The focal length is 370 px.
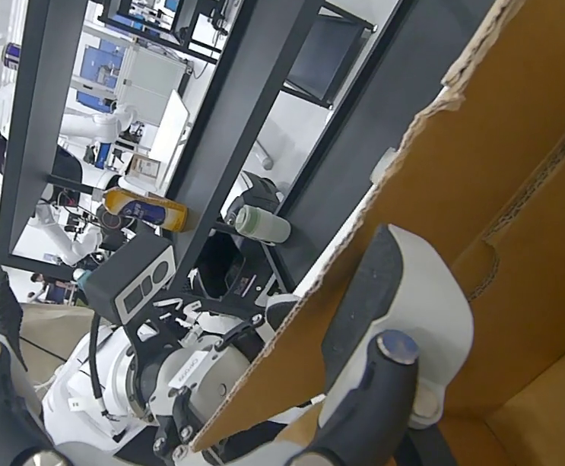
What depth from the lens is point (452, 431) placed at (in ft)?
0.957

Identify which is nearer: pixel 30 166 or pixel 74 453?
pixel 74 453

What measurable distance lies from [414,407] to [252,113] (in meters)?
0.506

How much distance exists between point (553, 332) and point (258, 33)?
1.910 feet

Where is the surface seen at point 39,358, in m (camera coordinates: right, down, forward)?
(-0.513, 0.278, 0.709)

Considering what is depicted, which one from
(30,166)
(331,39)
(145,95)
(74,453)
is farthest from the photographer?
(145,95)

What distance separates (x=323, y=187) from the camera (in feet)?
2.951

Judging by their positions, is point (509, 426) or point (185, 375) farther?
point (509, 426)

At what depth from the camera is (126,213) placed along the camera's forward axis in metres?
0.712

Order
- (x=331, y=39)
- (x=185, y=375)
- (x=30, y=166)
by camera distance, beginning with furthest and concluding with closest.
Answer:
(x=331, y=39) > (x=30, y=166) > (x=185, y=375)

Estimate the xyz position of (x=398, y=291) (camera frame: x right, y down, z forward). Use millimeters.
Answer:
(24, 13, 87)

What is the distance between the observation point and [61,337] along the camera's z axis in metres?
0.766

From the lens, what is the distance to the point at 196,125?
31.10 inches

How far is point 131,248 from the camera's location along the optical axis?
0.816ft

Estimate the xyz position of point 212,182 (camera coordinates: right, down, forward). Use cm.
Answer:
(-12.2, -8.1, 63.0)

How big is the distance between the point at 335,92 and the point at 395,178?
1.371 meters

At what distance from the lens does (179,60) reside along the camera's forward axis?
2828 millimetres

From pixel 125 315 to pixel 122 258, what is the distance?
1.49 inches

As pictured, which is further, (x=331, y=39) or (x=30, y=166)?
(x=331, y=39)

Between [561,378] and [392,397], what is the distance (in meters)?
0.293

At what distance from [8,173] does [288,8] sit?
49.0 cm

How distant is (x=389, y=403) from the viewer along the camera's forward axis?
0.074 meters

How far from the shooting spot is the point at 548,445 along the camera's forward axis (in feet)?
0.968
